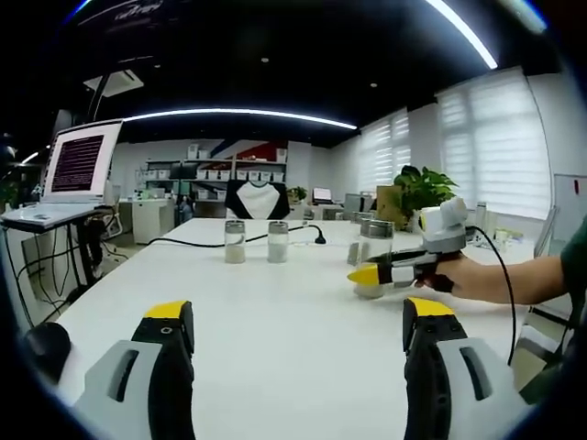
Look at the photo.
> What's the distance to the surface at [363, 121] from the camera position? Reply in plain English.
12.6 ft.
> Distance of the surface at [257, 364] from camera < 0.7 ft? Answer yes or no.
Yes
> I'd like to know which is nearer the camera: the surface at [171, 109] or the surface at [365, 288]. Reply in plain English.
The closer one is the surface at [365, 288].
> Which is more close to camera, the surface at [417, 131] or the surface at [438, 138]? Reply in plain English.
The surface at [438, 138] is closer to the camera.
